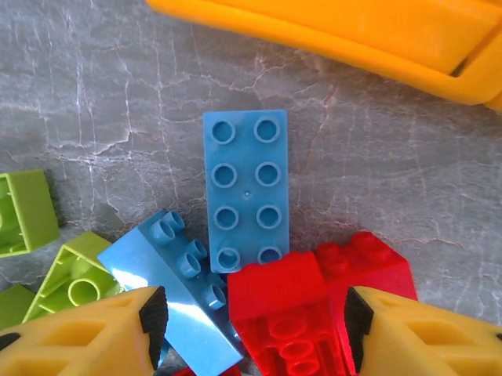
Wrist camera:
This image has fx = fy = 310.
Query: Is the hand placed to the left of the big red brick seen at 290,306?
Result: Yes.
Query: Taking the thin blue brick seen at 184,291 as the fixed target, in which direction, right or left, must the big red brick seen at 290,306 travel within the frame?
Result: left
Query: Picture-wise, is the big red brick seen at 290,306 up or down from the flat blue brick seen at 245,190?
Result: down
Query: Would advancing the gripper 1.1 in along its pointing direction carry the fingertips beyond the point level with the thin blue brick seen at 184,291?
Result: Yes.
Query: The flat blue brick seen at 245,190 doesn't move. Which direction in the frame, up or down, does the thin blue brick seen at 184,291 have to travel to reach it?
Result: up
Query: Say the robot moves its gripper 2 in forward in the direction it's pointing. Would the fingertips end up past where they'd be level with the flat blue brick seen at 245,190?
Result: Yes.
